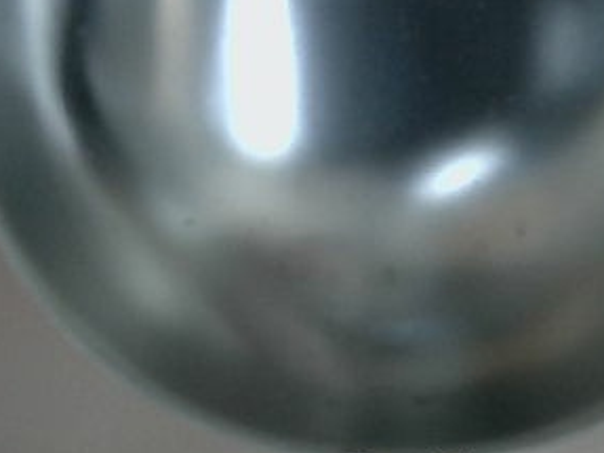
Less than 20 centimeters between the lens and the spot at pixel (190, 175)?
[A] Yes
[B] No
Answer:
[A] Yes
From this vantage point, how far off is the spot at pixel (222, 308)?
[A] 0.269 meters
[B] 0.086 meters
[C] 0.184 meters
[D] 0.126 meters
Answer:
[D] 0.126 meters
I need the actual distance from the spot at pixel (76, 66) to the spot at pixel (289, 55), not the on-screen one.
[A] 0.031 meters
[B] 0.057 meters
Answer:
[A] 0.031 meters
